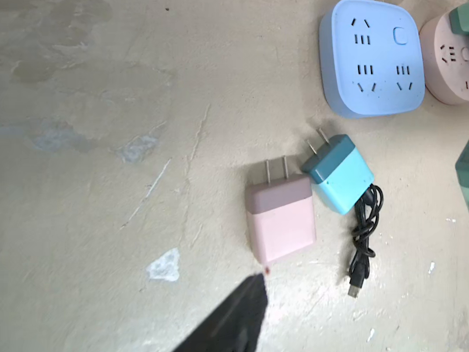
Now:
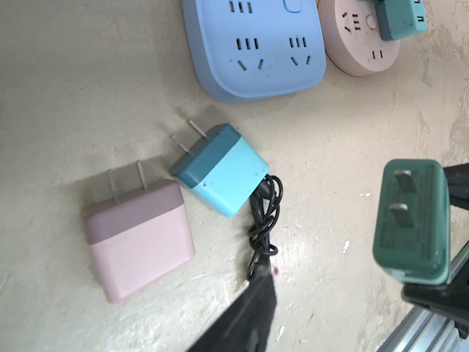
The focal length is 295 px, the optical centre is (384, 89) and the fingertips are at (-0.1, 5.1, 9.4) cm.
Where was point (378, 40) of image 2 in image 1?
out of view
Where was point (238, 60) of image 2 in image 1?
[357, 82]
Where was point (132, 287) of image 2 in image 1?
[273, 255]
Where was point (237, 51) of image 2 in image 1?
[357, 75]
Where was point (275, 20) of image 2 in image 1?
[387, 51]
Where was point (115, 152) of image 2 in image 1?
[268, 147]
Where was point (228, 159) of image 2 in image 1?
[345, 164]
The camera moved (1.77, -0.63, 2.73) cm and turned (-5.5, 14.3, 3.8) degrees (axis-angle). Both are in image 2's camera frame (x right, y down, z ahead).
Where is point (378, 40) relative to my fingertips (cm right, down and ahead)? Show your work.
In image 1: out of view, so can't triangulate
Depth by eye ≈ 32.0 cm
Right of the camera ≈ -0.7 cm
Down from the camera ≈ -5.0 cm
From the fingertips = (right, down, depth) - fingertips = (-0.7, -5.0, 32.0) - (-0.1, 5.1, 9.4) = (-0.6, -10.1, 22.6) cm
Would the fingertips close on that exact spot? no
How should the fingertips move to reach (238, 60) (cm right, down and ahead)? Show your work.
In image 1: (357, 82)
Lens distortion: small
Without the rotation = (357, 82) rotated by (5.5, -14.3, -3.8) degrees = (277, 57)
Shift in x = 277 - 238 = 39 px
Pixels from centre = 277 - 384 = -107 px
Depth = (focal length · move right - pixels from centre · move ahead) / shift = (295 · 1.77 - (-107) · 2.73) / 39 = (522.15 - (-292.11)) / 39 = 814.26 / 39 = 20.9 cm
Right of the camera ≈ -10.4 cm
Down from the camera ≈ -1.9 cm
From the fingertips = (right, down, depth) - fingertips = (-10.4, -1.9, 20.9) - (-0.1, 5.1, 9.4) = (-10.3, -7.0, 11.5) cm
Would the fingertips close on that exact spot? no
